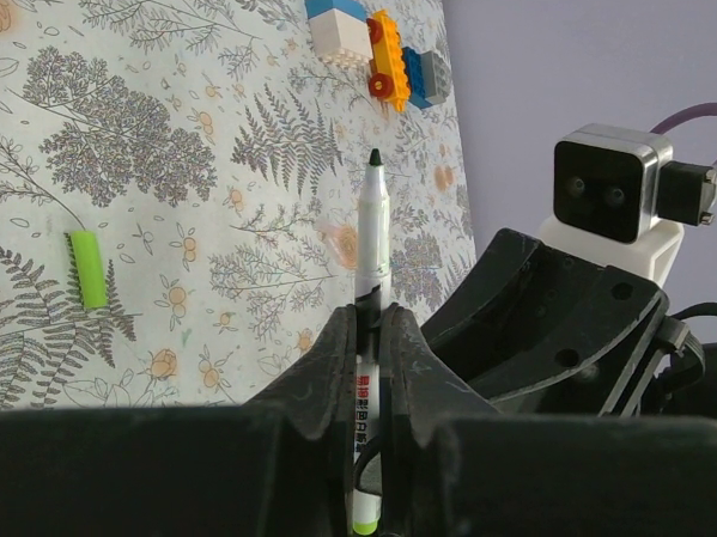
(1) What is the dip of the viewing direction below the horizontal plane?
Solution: 32 deg
